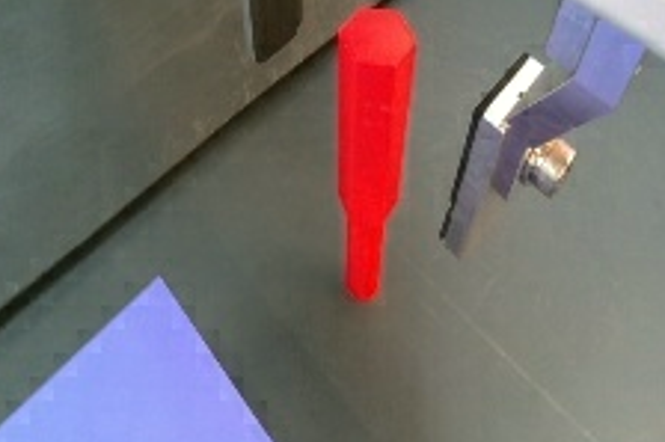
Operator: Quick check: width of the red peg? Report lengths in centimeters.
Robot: 2.0 centimetres
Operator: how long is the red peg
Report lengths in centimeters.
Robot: 10.0 centimetres
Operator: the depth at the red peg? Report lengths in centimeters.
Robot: 13.0 centimetres
